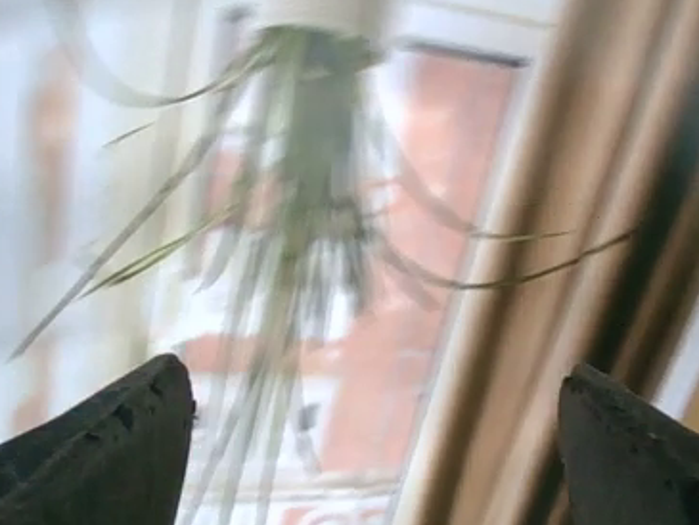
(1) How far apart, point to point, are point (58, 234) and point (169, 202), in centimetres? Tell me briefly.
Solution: Straight-line distance, point (58, 234) to point (169, 202): 3.6 cm.
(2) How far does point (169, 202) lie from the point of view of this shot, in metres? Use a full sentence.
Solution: Point (169, 202) is at a depth of 0.266 m.
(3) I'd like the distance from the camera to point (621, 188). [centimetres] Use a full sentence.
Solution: The distance from the camera to point (621, 188) is 30.9 cm.
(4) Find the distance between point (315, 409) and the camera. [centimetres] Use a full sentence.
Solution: Point (315, 409) has a depth from the camera of 31.8 cm.
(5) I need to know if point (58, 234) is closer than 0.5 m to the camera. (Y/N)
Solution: Y
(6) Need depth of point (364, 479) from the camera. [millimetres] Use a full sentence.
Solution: Point (364, 479) sits 342 mm from the camera.
